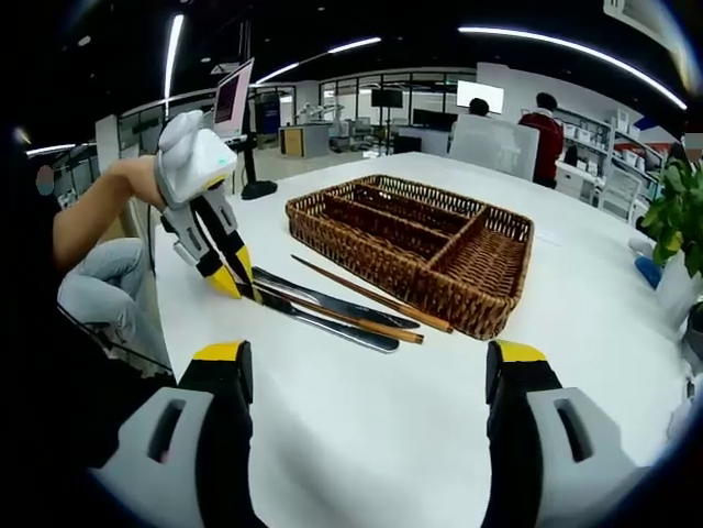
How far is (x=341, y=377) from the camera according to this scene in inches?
6.60

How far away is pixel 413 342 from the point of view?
0.656 feet

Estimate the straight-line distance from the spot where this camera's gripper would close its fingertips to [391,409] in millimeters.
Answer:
68

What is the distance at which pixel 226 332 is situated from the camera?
0.647 feet

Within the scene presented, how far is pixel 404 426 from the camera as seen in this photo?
0.425ft

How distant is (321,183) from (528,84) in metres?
4.875

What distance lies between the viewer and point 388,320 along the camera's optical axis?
0.225 m

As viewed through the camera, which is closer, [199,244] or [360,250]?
[199,244]

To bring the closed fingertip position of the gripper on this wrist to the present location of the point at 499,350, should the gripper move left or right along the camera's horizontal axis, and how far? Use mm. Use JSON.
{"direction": "right", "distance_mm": 52}

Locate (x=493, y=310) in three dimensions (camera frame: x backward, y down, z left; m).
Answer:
(-0.181, 0.057, -0.118)

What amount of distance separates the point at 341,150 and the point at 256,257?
4850 millimetres

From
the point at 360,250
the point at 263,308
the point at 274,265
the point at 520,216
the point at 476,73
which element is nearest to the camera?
the point at 263,308

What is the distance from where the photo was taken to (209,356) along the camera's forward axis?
79mm

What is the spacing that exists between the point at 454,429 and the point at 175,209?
0.307m

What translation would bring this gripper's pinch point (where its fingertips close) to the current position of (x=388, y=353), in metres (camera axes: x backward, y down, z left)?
(-0.062, 0.038, -0.011)

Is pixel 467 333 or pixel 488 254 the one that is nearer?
pixel 467 333

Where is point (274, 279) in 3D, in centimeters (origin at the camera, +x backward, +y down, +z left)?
(-27.6, 4.1, 11.1)

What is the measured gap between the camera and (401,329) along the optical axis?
214 millimetres

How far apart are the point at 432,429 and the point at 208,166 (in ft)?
0.887

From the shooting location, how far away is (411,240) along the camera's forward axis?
1.054 ft

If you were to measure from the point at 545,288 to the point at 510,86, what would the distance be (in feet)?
16.384

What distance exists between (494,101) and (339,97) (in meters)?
4.362

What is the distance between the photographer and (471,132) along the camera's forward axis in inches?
39.08

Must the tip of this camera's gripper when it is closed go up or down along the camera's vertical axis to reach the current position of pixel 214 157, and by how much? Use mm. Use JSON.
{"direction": "up", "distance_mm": 133}

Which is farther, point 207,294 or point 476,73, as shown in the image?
point 476,73

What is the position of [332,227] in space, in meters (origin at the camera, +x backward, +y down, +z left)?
(-0.295, -0.026, 0.039)

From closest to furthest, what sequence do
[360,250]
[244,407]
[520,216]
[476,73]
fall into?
[244,407], [360,250], [520,216], [476,73]
